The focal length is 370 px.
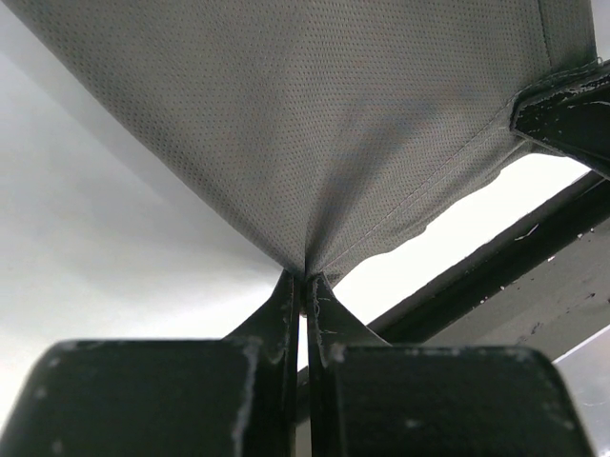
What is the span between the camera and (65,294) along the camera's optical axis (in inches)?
5.28

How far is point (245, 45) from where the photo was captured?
9.8cm

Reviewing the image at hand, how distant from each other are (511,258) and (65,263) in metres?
0.219

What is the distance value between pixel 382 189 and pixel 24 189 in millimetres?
116

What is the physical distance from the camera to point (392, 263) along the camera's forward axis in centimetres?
17.7

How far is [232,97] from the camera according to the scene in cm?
10.3

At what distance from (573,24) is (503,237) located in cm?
10.6

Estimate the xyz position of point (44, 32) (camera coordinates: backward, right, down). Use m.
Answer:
(-0.086, -0.061, -0.046)

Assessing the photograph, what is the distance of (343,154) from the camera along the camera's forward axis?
124mm

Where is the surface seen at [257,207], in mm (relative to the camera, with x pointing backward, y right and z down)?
(-119, -16, -8)

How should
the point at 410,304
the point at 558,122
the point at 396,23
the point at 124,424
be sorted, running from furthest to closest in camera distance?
the point at 410,304 → the point at 558,122 → the point at 396,23 → the point at 124,424

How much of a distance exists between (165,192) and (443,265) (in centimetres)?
13.6

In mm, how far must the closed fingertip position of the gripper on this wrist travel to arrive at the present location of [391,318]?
84

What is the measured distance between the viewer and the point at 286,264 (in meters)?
0.133

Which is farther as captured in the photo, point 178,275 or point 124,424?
point 178,275

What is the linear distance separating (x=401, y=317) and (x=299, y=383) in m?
0.137

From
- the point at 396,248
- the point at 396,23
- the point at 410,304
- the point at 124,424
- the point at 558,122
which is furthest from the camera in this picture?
the point at 410,304

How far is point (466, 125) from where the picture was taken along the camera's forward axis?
13.8cm

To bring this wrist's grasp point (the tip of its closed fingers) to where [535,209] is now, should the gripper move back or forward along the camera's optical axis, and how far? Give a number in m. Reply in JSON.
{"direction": "forward", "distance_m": 0.045}

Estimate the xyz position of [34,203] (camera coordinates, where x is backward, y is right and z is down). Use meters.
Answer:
(-0.114, -0.085, -0.009)

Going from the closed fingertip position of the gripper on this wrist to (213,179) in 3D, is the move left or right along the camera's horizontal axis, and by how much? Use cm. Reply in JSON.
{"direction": "left", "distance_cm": 2.7}

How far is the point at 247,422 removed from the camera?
35mm

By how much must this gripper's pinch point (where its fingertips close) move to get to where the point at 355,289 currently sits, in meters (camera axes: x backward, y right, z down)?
(-0.030, 0.025, 0.010)

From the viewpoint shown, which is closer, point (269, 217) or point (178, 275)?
point (269, 217)

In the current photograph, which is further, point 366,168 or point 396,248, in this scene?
point 396,248

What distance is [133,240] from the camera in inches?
5.15

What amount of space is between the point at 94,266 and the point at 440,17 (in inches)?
5.61
